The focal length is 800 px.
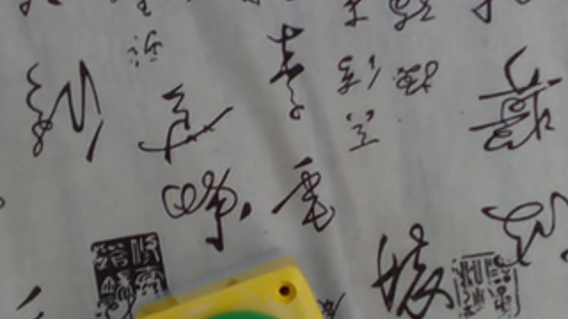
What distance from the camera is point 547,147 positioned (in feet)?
1.209

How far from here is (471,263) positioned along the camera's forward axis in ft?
1.200

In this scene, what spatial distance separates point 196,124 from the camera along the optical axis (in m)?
0.360

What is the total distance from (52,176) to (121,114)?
4.2cm

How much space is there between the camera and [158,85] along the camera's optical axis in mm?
359

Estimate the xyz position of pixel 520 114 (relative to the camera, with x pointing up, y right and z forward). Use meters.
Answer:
(0.020, 0.106, 0.368)

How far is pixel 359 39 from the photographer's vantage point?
364 millimetres

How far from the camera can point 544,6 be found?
1.209ft

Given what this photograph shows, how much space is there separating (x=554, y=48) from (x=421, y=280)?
12.0cm

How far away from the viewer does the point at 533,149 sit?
368 mm

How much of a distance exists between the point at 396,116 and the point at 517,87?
55 mm

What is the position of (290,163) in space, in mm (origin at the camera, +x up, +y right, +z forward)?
(-2, 3, 362)

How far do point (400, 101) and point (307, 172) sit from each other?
0.052 meters

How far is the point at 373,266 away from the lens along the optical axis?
36.5cm

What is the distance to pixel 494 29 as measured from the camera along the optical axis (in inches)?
14.46

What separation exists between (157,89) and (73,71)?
3.8cm

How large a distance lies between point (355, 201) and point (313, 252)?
30 mm

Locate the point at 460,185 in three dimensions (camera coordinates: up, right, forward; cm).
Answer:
(-1.2, 8.0, 36.6)
